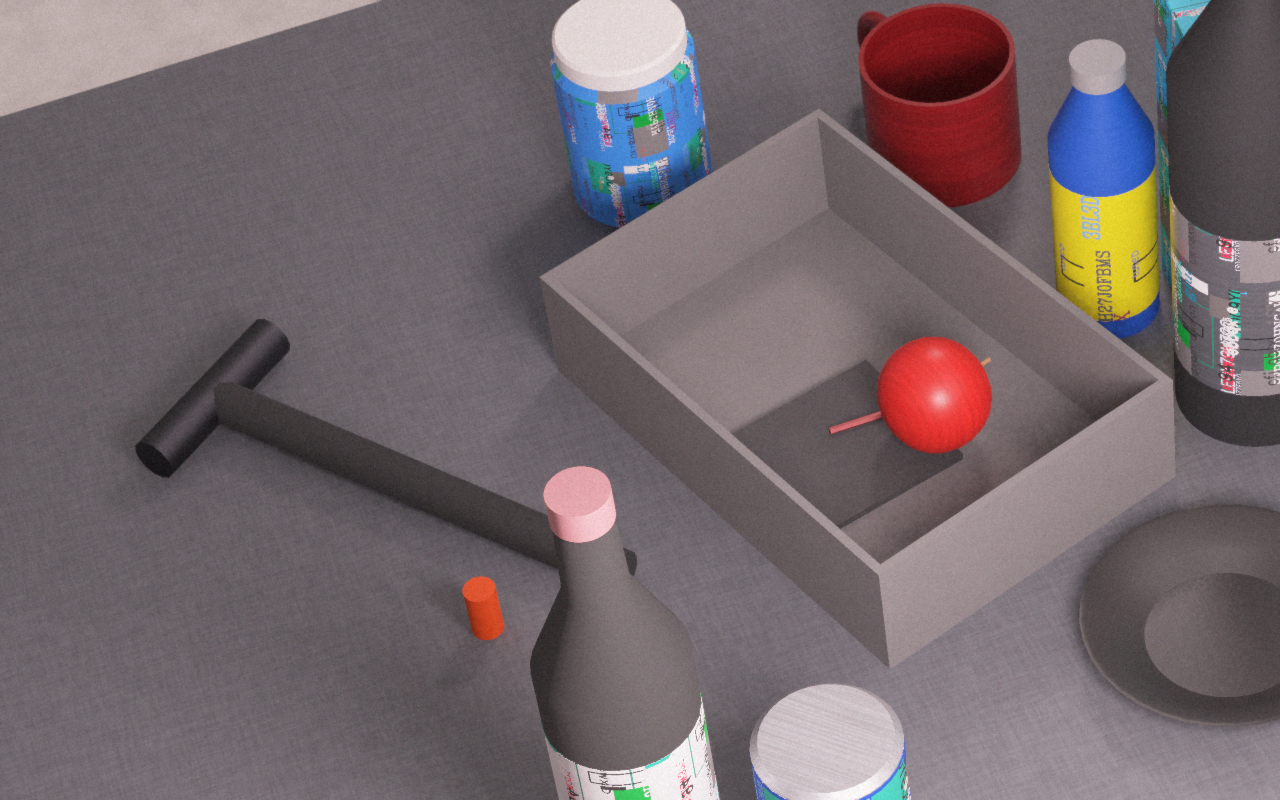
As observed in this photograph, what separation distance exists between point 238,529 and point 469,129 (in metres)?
0.339

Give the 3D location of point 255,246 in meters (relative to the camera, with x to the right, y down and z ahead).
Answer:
(-0.231, -0.092, 2.194)

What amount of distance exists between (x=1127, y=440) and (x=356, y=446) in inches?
16.87

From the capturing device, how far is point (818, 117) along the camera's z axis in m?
2.098

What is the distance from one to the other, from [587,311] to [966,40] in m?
0.313

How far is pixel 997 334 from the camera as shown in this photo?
6.731 feet

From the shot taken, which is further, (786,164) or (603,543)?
(786,164)

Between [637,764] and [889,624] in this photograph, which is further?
[889,624]

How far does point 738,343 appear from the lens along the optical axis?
2.081 m

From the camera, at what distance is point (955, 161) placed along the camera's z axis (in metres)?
2.116

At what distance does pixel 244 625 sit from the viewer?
6.506 feet

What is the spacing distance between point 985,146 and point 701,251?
0.177 m

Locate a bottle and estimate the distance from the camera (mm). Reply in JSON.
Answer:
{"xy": [614, 666], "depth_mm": 1653}

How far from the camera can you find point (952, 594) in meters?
1.903

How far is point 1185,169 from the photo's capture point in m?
1.863

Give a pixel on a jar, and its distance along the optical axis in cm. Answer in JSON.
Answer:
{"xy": [628, 105], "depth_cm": 208.5}

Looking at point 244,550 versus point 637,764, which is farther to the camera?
point 244,550

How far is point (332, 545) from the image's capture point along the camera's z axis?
2.016 meters

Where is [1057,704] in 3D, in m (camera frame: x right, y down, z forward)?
(0.215, 0.157, 1.875)
